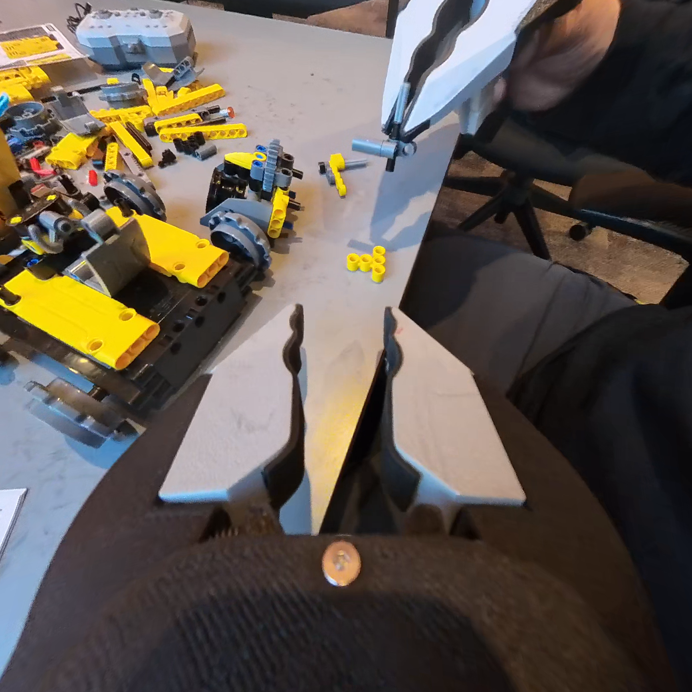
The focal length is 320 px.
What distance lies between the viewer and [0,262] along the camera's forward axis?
158mm

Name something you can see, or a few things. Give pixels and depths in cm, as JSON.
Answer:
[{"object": "grey counter", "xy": [314, 80], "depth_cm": 33.4}, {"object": "small yellow connector", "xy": [368, 262], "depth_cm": 19.7}]

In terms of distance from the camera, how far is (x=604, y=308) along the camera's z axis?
292mm

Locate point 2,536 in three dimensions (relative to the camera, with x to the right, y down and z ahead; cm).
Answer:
(-13.5, 7.4, 12.9)

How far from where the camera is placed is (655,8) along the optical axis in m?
0.212

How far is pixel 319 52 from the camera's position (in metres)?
0.370

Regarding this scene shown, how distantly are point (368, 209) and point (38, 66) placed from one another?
34.9cm

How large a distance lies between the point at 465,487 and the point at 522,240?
1.313 m

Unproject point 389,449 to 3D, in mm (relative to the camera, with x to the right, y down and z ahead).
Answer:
(10, 23, 73)

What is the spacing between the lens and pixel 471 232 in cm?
117.3

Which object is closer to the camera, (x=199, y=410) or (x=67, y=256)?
(x=199, y=410)

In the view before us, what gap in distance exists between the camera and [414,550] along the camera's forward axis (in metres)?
0.052

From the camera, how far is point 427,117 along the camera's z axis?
0.157 meters

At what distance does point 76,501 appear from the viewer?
0.448ft

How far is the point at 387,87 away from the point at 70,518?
0.247 metres

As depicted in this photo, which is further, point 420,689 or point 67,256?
point 67,256

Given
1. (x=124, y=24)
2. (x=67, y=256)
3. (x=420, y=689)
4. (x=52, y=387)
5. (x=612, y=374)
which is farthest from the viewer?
(x=124, y=24)

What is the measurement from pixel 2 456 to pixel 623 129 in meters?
0.452
